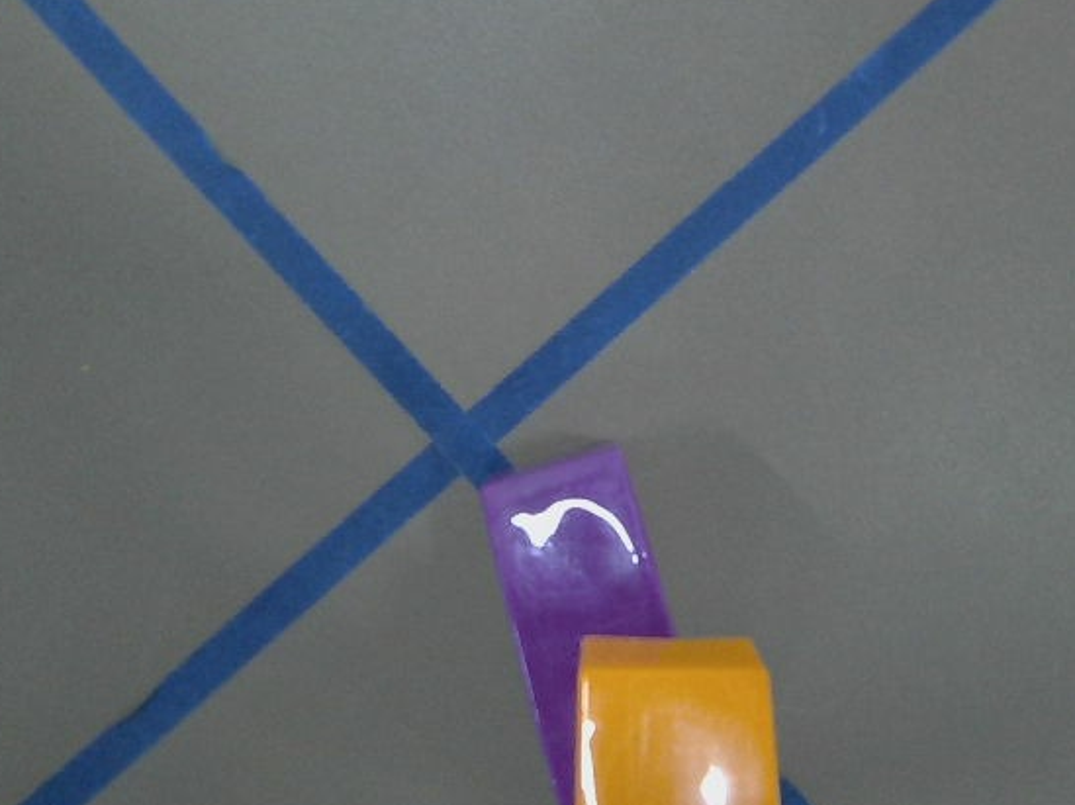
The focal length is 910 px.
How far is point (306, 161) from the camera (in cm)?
20.4
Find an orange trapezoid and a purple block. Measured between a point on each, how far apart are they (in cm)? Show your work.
Orange trapezoid: pixel (676, 753), depth ≈ 13.9 cm
Purple block: pixel (574, 568), depth ≈ 19.1 cm
Offset in the image plane ≈ 2.6 cm
Depth offset = 19.1 − 13.9 = 5.2 cm
Distance = √(offset in the image plane² + depth offset²) = √(2.6² + 5.2²) = 5.8 cm
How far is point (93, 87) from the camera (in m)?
0.20
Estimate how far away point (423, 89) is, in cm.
20.4
